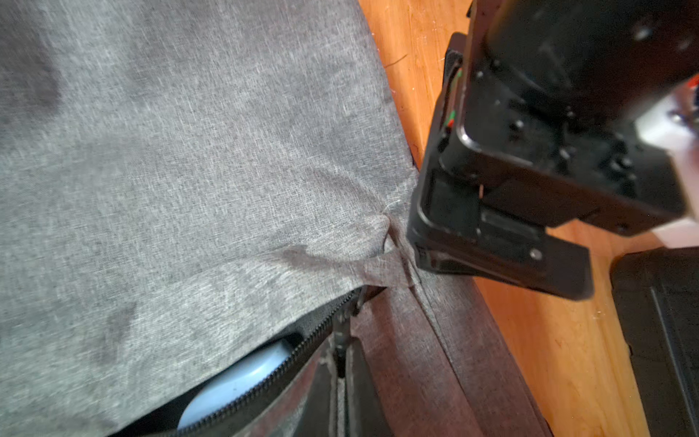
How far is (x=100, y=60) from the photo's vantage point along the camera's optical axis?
0.142m

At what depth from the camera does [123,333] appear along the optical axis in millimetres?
120

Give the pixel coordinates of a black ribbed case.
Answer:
[661, 321]

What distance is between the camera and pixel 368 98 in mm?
160

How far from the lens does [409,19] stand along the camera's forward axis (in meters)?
0.273

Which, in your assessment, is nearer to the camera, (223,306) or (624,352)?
(223,306)

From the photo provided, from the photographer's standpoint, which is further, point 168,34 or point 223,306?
point 168,34

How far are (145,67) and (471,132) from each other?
0.596ft

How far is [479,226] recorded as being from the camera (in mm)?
84

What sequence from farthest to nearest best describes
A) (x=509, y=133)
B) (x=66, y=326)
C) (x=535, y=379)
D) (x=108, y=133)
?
(x=535, y=379)
(x=108, y=133)
(x=66, y=326)
(x=509, y=133)

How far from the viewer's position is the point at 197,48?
150 mm

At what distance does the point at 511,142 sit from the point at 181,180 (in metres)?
0.159

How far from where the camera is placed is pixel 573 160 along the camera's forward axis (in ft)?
0.238

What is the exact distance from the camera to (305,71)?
0.519 ft

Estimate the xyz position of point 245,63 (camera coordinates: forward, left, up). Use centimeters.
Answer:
(15.4, 6.1, 8.7)

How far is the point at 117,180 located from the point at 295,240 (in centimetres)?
10.6

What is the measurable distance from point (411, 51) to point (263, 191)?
0.737 ft

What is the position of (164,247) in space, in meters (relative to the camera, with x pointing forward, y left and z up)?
(0.133, 0.097, -0.019)
